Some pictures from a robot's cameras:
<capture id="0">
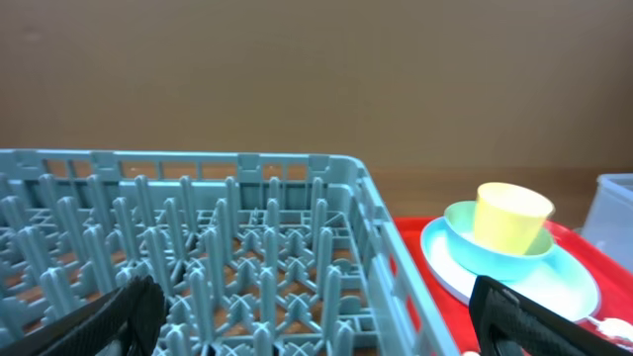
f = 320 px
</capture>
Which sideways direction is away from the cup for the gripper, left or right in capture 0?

left

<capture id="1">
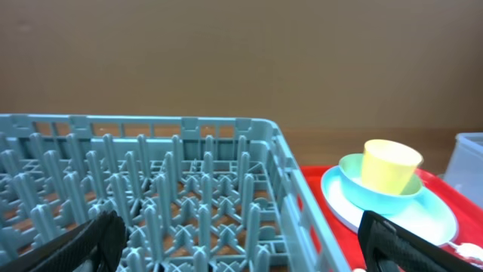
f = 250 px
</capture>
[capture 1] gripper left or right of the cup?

left

